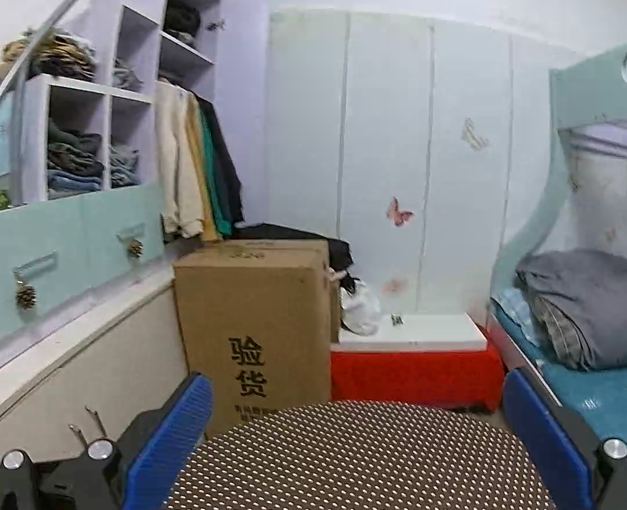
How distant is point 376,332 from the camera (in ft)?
5.011

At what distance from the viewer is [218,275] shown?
1015 mm

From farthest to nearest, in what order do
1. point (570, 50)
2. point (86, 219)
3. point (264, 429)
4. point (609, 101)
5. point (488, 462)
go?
1. point (570, 50)
2. point (609, 101)
3. point (86, 219)
4. point (264, 429)
5. point (488, 462)

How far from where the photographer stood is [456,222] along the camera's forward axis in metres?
1.598

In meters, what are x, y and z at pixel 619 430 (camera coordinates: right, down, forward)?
(0.872, 0.508, 0.654)

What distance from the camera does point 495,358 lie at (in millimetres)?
1344

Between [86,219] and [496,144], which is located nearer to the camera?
[86,219]

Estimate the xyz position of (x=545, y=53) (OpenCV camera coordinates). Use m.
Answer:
(1.137, -1.058, 1.320)

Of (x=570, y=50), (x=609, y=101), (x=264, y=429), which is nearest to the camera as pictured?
(x=264, y=429)

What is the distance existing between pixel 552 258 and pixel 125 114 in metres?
1.885

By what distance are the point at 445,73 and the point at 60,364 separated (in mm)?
1782

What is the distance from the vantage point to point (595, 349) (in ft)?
3.073

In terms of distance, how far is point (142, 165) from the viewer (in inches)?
43.52

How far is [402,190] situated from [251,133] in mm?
744

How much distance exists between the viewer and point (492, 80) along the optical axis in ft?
4.626

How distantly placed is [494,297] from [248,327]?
1.217 meters

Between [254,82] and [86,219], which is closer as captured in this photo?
[86,219]

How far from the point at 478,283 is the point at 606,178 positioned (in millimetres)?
945

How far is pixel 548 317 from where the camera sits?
113.7cm

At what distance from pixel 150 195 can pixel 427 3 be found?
1.509 m

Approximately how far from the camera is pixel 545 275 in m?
1.354

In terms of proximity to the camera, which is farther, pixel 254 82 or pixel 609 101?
pixel 254 82

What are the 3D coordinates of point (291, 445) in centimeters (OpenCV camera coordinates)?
(-4.0, 28.1, 47.9)
